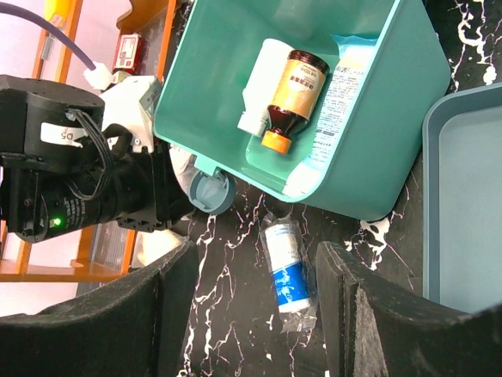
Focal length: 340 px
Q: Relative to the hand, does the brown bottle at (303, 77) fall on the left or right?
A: Right.
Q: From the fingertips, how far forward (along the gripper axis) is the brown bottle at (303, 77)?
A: 0.223m.
